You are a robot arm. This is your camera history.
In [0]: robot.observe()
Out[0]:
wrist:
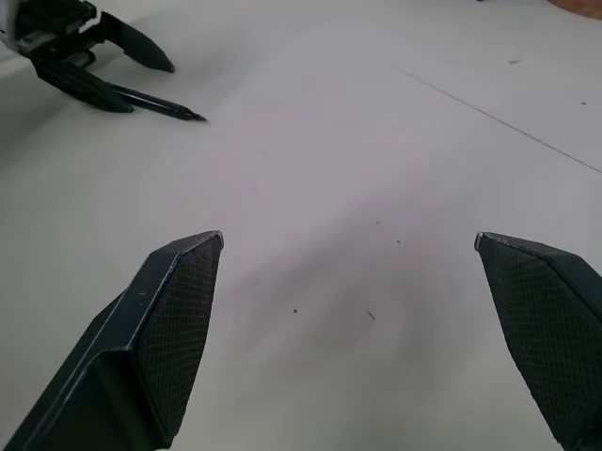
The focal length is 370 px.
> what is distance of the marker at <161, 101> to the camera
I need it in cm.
It's roughly 29.1cm from the lens.
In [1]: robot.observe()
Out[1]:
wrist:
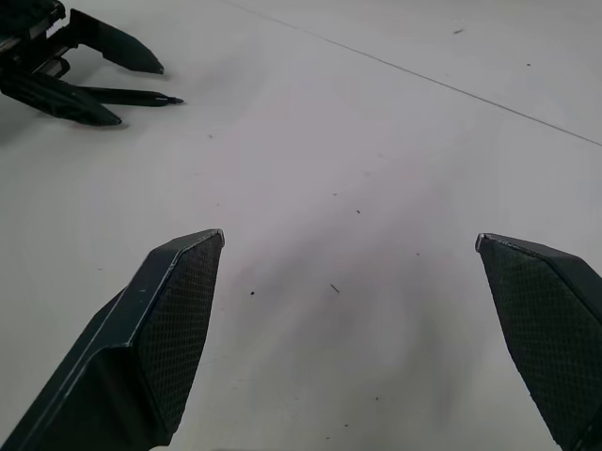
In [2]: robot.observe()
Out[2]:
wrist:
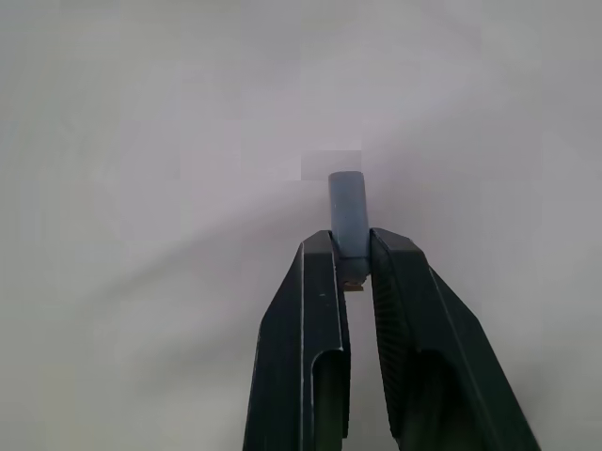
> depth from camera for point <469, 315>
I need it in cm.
Maybe 6.5cm.
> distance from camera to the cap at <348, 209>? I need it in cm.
9.6cm from the camera.
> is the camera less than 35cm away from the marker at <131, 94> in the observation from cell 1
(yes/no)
Yes.
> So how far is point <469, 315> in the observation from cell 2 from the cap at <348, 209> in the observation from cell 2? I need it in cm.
approx 4.1cm
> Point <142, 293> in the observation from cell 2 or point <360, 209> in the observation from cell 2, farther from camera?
Point <142, 293> in the observation from cell 2 is further.
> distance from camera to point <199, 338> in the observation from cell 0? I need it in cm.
8.3cm.
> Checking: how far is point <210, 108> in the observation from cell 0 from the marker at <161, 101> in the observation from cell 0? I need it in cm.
Roughly 3.9cm in a straight line.
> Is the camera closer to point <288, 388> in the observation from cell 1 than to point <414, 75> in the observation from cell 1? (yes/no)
Yes.
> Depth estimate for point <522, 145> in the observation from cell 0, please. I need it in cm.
That's 25.0cm.
